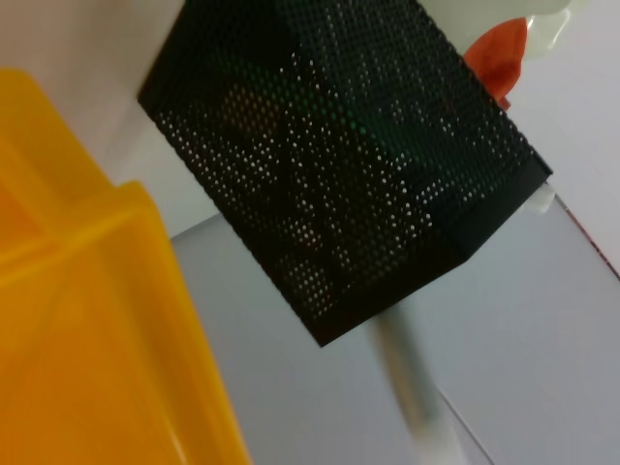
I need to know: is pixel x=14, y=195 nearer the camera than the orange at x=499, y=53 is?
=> yep
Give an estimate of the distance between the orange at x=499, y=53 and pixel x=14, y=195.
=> 31cm
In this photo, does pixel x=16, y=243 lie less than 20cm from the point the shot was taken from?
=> yep
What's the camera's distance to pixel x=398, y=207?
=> 17cm
